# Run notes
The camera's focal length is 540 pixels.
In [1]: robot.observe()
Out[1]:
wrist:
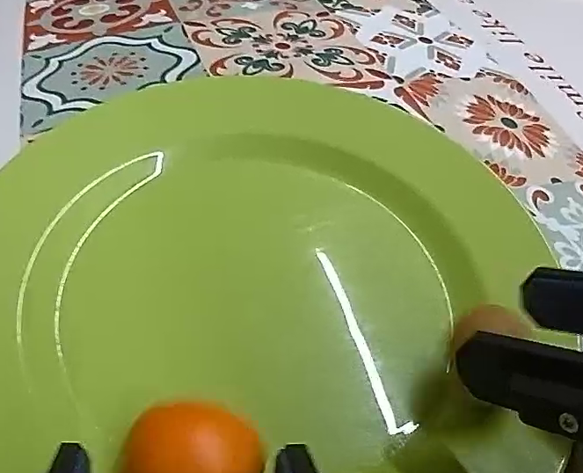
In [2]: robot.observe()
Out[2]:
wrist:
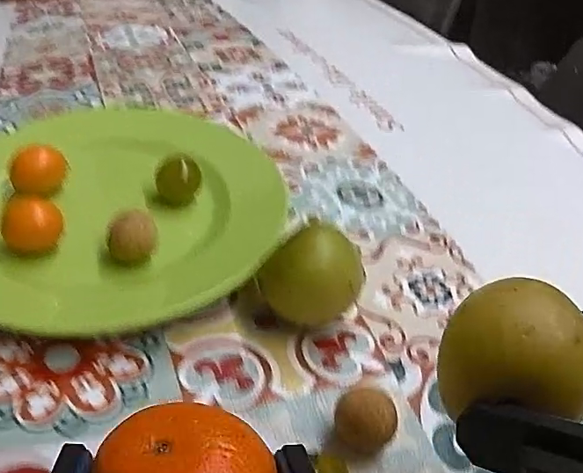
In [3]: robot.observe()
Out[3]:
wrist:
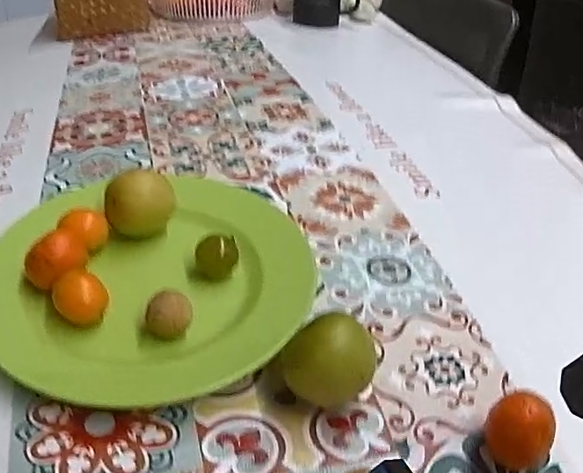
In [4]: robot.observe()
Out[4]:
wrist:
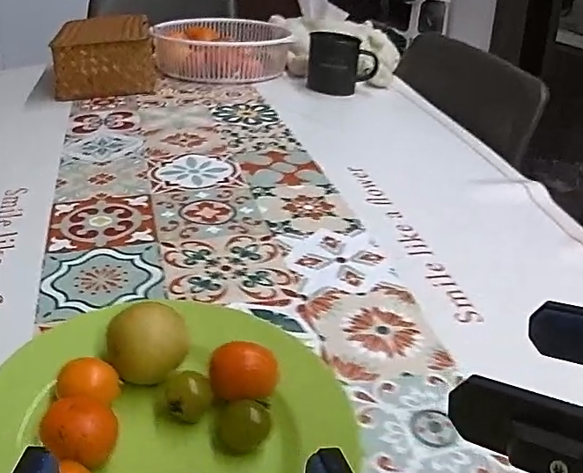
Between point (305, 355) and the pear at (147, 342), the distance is 10 centimeters.
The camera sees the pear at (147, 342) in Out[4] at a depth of 29 centimeters.
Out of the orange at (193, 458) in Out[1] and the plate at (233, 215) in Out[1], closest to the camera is the orange.
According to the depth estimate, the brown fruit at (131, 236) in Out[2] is 26 centimeters from the camera.
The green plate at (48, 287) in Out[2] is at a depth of 25 centimeters.
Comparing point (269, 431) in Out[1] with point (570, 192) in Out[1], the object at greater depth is point (570, 192) in Out[1].
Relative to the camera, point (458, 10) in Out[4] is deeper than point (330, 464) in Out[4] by 188 centimeters.
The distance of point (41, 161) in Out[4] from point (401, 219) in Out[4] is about 41 centimeters.
